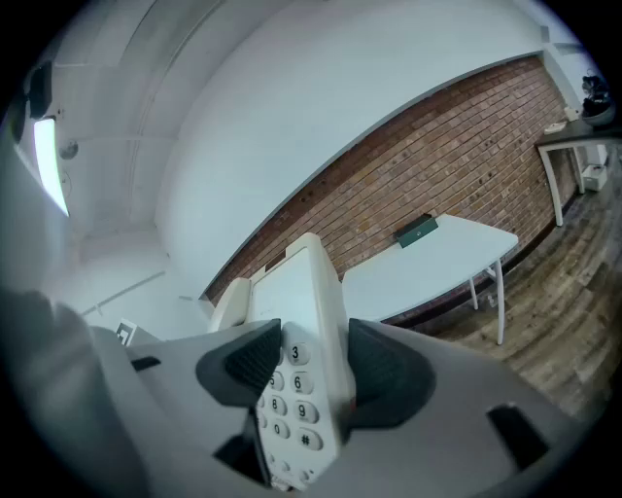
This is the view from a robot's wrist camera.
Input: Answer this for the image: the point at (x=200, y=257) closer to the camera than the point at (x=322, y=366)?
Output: No.
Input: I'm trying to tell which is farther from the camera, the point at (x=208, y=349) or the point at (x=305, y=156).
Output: The point at (x=305, y=156).
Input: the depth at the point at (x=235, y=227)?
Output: About 1182 millimeters.
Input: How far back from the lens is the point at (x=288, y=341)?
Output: About 106 millimeters.
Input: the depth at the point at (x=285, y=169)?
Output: About 885 millimeters.
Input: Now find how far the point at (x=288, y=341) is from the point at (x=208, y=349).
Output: About 65 millimeters.
